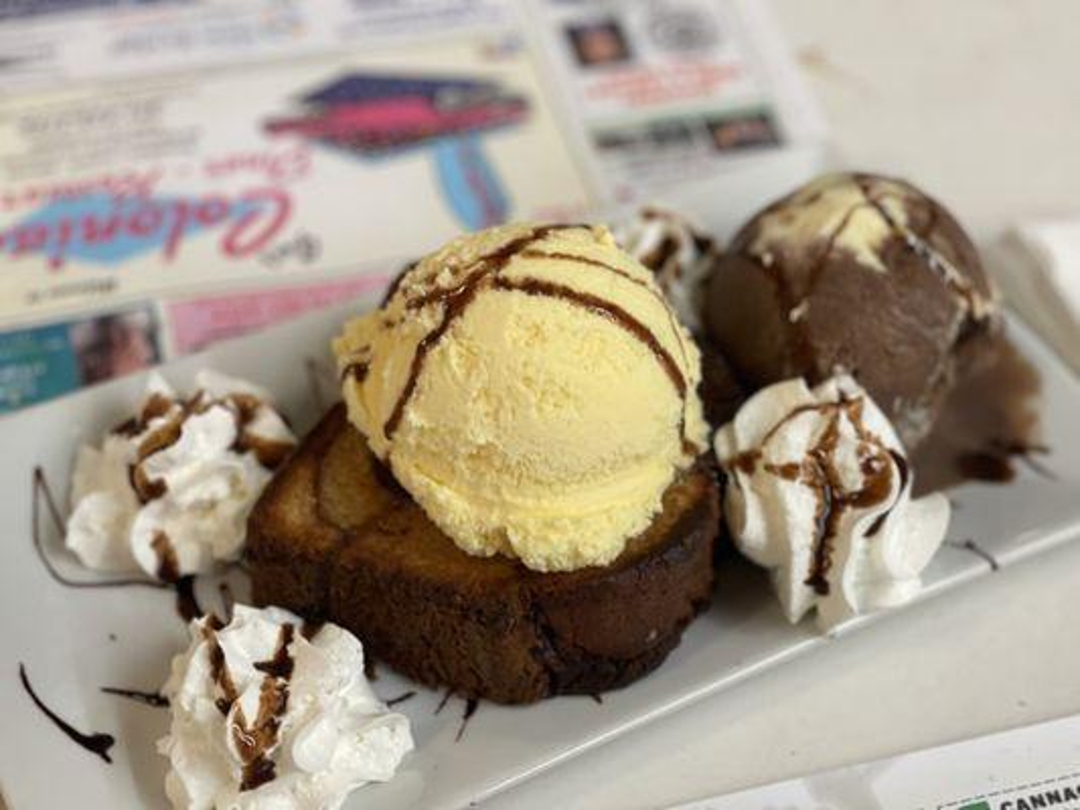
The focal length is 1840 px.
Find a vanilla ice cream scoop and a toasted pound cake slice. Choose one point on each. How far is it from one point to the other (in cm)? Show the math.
Vanilla ice cream scoop: pixel (529, 391), depth ~ 35.8 cm
Toasted pound cake slice: pixel (465, 596), depth ~ 36.4 cm
Difference across the image ~ 4.2 cm
Depth difference = 36.4 - 35.8 = 0.6 cm
Distance = sqrt(difference across the image**2 + depth difference**2) = sqrt(4.2**2 + 0.6**2) = 4.2 cm
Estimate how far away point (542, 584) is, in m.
0.36
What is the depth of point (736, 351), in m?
0.42
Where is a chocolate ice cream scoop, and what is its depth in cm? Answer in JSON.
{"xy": [854, 294], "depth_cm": 40.5}
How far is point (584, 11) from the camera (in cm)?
56.5
